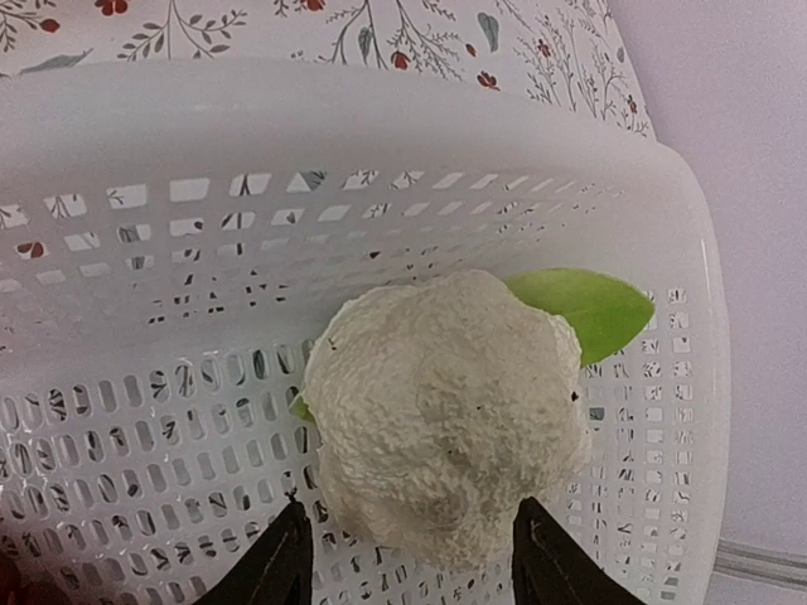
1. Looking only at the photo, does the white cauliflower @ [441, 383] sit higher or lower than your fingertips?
higher
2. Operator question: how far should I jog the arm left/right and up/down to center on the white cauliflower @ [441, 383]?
0.8 cm to the right, 2.0 cm up
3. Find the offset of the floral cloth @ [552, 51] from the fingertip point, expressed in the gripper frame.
10.8 cm to the right, 13.9 cm up, 25.4 cm forward
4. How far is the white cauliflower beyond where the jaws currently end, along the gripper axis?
about 2.8 cm
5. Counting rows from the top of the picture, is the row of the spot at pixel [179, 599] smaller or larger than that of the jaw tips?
larger
